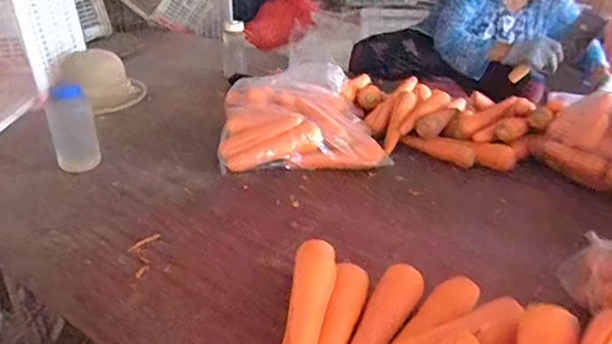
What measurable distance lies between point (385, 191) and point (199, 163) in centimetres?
38.4

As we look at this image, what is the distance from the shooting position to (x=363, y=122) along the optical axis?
115.4cm

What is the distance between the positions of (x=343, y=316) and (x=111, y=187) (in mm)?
540

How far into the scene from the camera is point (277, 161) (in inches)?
38.83

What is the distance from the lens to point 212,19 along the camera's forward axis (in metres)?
2.344

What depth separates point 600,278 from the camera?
2.060ft

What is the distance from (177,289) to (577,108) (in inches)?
32.87

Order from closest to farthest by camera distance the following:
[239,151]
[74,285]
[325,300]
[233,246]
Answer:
[325,300]
[74,285]
[233,246]
[239,151]

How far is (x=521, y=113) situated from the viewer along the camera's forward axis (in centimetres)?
106.3

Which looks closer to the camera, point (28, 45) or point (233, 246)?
point (233, 246)

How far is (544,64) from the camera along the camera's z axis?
1299 millimetres

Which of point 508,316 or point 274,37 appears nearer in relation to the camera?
point 508,316

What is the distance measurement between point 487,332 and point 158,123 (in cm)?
91.4

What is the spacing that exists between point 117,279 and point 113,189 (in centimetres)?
25.4

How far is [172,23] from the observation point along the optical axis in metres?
1.922

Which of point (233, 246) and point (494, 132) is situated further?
point (494, 132)

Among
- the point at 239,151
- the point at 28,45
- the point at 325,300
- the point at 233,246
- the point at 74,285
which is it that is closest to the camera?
the point at 325,300

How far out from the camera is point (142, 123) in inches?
46.60

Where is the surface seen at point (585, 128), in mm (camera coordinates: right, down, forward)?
(549, -86, 966)

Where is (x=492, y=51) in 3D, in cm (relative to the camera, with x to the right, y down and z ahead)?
(52.9, -34.1, 139.7)

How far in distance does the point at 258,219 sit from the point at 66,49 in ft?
2.902

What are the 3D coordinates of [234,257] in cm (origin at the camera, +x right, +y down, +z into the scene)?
(-11.0, 13.2, 75.8)

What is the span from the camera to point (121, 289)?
0.699 metres
